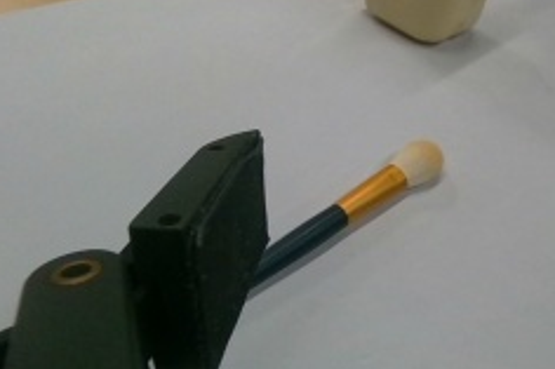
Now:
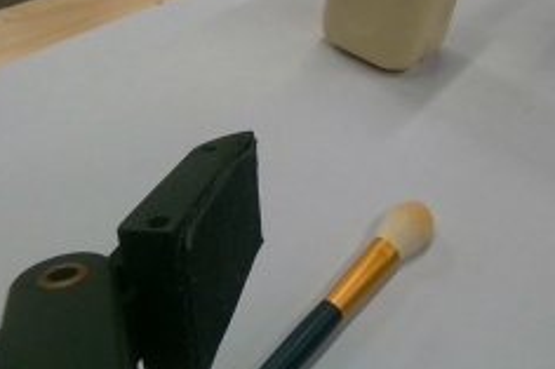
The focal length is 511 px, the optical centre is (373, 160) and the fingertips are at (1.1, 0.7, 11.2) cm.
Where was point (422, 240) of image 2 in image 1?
[430, 175]
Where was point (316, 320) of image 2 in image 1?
[324, 219]
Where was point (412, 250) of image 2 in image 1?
[420, 181]
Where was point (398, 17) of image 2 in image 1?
out of view
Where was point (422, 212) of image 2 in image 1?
[433, 150]
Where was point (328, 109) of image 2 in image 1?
[360, 66]
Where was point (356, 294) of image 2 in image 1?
[364, 205]
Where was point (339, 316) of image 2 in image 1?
[346, 220]
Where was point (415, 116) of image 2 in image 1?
[440, 81]
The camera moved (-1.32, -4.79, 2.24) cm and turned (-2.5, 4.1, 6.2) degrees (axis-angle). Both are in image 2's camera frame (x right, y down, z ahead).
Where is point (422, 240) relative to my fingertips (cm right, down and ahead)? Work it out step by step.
In image 1: (430, 175)
Lens distortion: small
Without the rotation = (430, 175) rotated by (2.5, -4.1, -6.2) degrees = (393, 148)
Parallax in y = 148 − 240 = -92 px
Pixels from centre = 148 − 160 = -12 px
Depth = (focal length × move down − pixels from centre × move ahead) / parallax = (511 × (-4.79) − (-12) × 2.24) / (-92) = (-2447.69 − (-26.88)) / (-92) = -2420.81 / (-92) = 26.3 cm
Right of the camera = (x − centre x) × depth / focal length = (422 − 373) × 26.3 / 511 = 2.5 cm
Down from the camera = (y − centre y) × depth / focal length = (240 − 160) × 26.3 / 511 = 4.1 cm
Offset = (right, down, depth) − fingertips = (2.5, 4.1, 26.3) − (1.1, 0.7, 11.2) = (1.4, 3.4, 15.1) cm
Between the fingers? no
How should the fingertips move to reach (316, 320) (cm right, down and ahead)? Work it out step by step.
In image 1: (324, 219)
Lens distortion: small
Without the rotation = (324, 219) rotated by (2.5, -4.1, -6.2) degrees = (293, 204)
Parallax in y = 204 − 320 = -116 px
Pixels from centre = 204 − 160 = 44 px
Depth = (focal length × move down − pixels from centre × move ahead) / parallax = (511 × (-4.79) − 44 × 2.24) / (-116) = (-2447.69 − 98.56) / (-116) = -2546.25 / (-116) = 22.0 cm
Right of the camera = (x − centre x) × depth / focal length = (316 − 373) × 22.0 / 511 = -2.5 cm
Down from the camera = (y − centre y) × depth / focal length = (320 − 160) × 22.0 / 511 = 6.9 cm
Offset = (right, down, depth) − fingertips = (-2.5, 6.9, 22.0) − (1.1, 0.7, 11.2) = (-3.6, 6.2, 10.8) cm
Between the fingers? no
